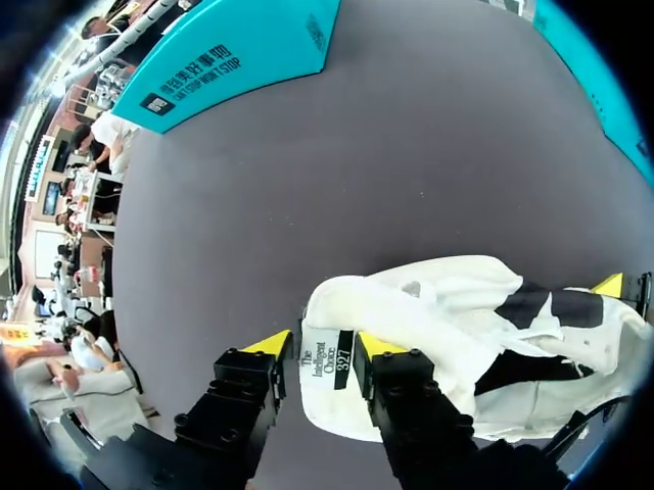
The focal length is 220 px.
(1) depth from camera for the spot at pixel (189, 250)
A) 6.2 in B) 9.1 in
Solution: B) 9.1 in
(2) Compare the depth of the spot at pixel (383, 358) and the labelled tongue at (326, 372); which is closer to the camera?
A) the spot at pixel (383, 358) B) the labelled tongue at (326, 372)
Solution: A) the spot at pixel (383, 358)
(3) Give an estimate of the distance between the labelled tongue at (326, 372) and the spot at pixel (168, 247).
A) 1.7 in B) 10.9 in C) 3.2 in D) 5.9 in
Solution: B) 10.9 in
